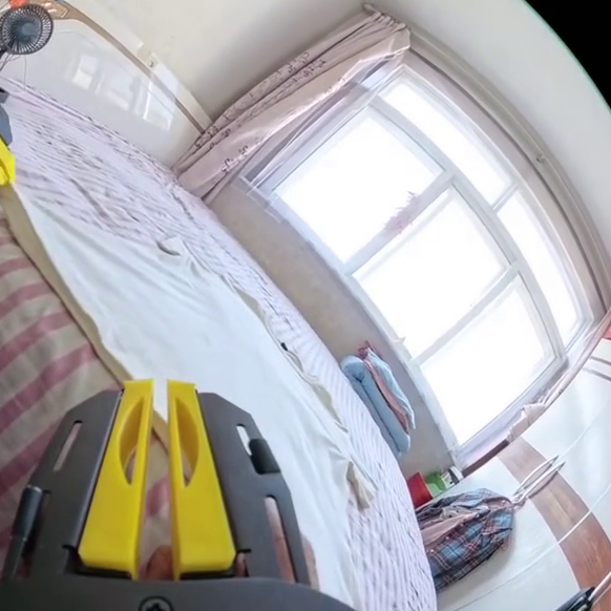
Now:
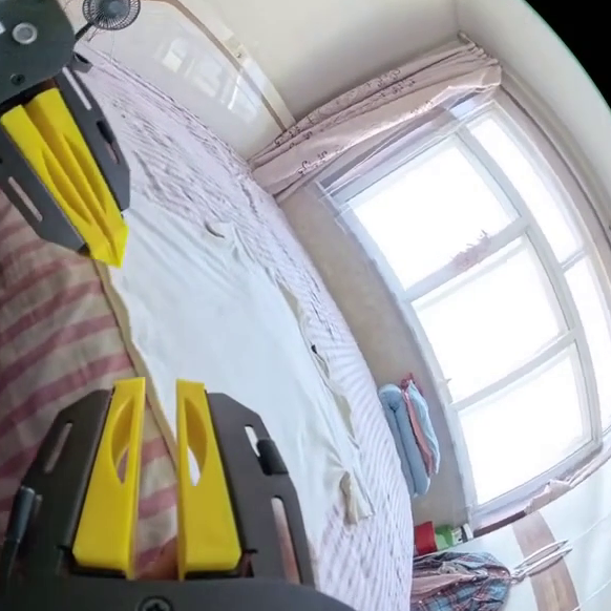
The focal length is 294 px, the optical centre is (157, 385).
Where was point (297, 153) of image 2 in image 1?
[218, 152]
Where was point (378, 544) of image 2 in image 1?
[388, 516]
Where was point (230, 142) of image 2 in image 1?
[151, 152]
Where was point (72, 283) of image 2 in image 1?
[59, 350]
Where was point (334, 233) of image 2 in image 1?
[267, 224]
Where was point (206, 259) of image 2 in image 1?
[173, 283]
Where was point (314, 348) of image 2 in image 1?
[283, 345]
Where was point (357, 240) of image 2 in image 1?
[290, 227]
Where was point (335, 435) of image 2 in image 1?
[327, 427]
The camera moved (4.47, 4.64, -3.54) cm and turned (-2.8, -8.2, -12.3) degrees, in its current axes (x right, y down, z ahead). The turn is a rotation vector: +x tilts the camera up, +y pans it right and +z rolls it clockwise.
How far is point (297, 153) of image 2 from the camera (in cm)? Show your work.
Match in image 1: (218, 152)
Lens distortion: too large to triangulate
Estimated depth ≈ 174.7 cm
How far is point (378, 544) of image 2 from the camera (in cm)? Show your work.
Match in image 1: (388, 516)
Lens distortion: too large to triangulate
Estimated depth ≈ 58.3 cm
